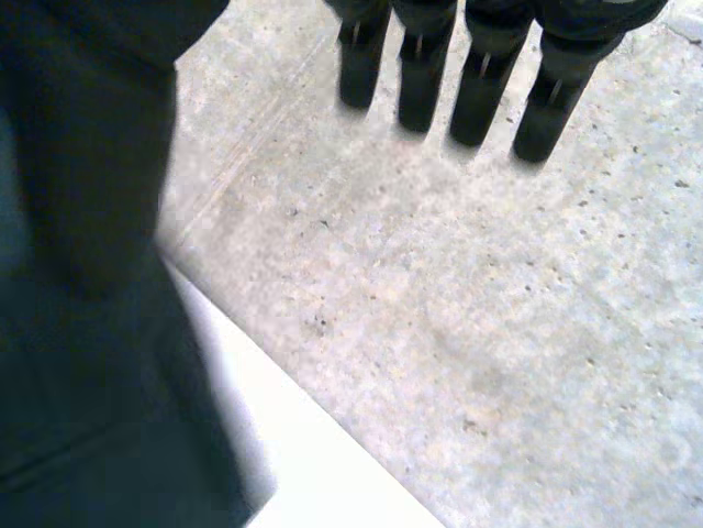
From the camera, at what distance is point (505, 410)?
475 mm

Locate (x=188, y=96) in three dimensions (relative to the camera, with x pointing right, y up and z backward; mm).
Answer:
(-206, 212, -556)

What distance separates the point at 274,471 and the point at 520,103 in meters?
0.447

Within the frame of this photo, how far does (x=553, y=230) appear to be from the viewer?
46.8cm

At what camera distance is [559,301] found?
466 mm

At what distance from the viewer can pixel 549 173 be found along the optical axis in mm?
469

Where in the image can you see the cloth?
(89, 276)

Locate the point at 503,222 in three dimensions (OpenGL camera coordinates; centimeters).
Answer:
(17.2, 4.2, -47.8)

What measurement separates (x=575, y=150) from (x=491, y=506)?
40.2cm

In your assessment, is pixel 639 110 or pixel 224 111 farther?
pixel 224 111

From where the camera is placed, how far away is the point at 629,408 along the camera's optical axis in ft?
1.480

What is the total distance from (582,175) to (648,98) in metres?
0.102

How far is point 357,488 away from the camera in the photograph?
16.68 inches

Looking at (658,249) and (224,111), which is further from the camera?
(224,111)

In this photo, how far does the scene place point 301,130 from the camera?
526mm

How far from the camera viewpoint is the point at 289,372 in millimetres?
524

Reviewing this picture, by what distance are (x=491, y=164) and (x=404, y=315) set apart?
0.640 feet
